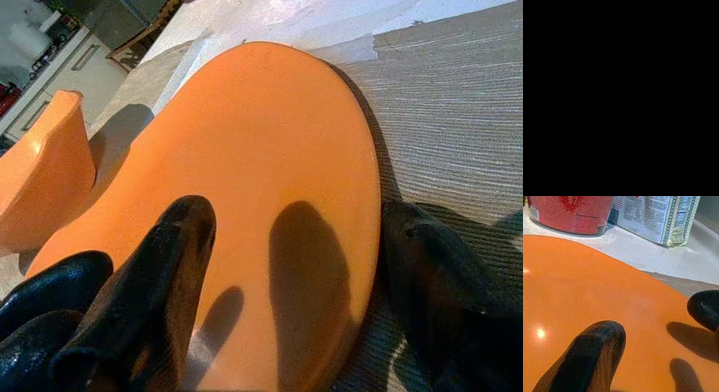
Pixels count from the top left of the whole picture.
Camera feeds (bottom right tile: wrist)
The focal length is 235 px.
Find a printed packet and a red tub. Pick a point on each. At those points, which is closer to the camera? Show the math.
Printed packet: at (660, 204), depth ~ 33.8 cm
Red tub: at (570, 199), depth ~ 28.0 cm
Depths: 28.0 < 33.8
Answer: red tub
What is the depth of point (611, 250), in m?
0.310
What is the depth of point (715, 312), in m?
0.141
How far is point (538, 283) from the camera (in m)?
0.170
